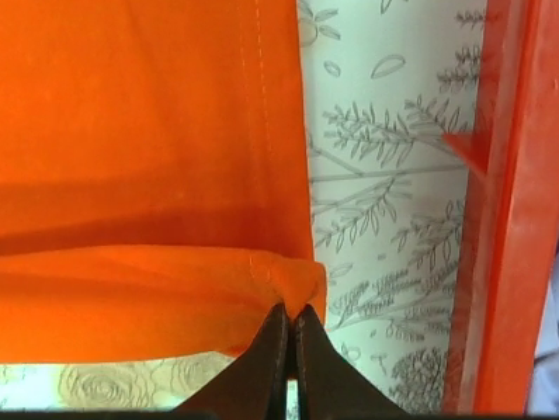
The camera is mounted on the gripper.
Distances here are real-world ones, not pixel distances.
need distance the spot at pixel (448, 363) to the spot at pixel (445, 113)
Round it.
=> 10 cm
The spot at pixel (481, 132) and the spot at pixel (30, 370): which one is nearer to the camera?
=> the spot at pixel (481, 132)
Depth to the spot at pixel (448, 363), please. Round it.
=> 22 cm
